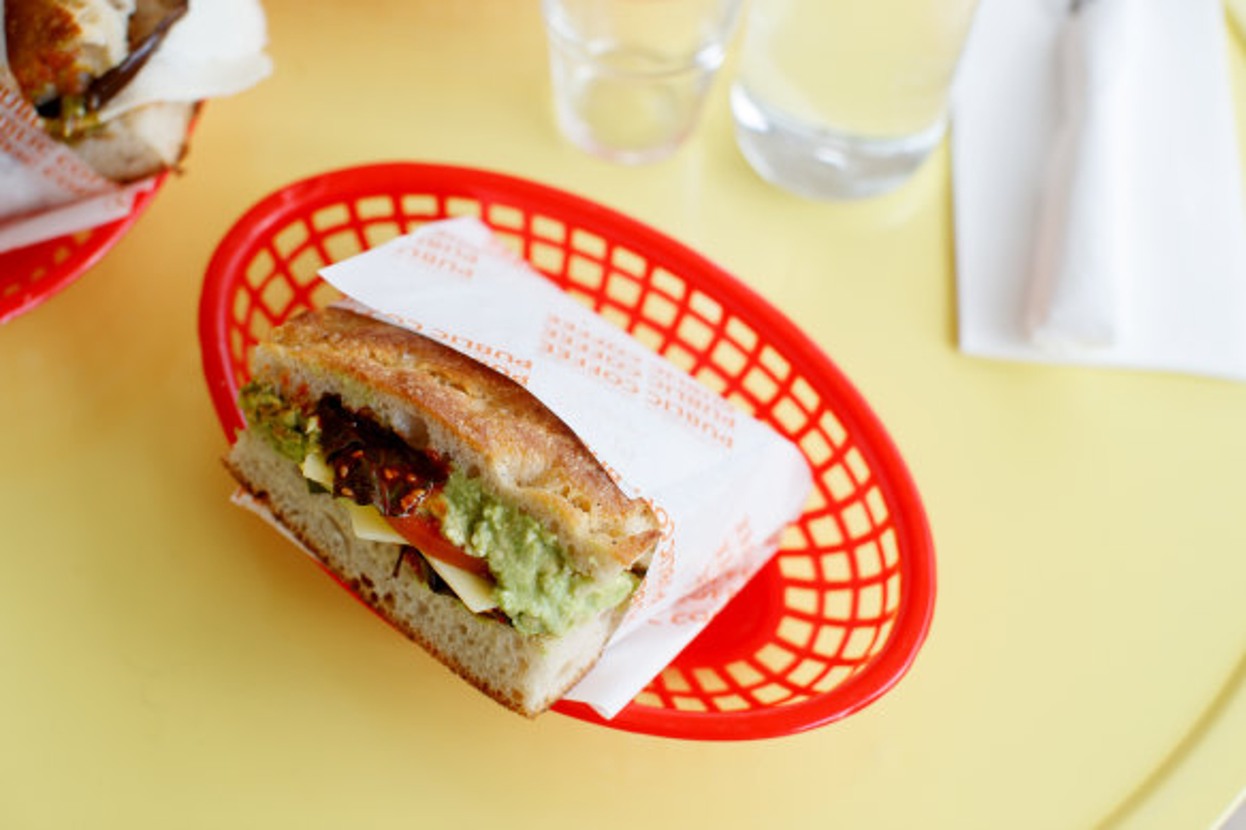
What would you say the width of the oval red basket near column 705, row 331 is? I'd estimate 14.0 centimeters.
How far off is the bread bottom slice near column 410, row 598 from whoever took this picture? The bread bottom slice near column 410, row 598 sits about 50.4 centimeters away.
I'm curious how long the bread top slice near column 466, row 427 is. 11.6 centimeters.
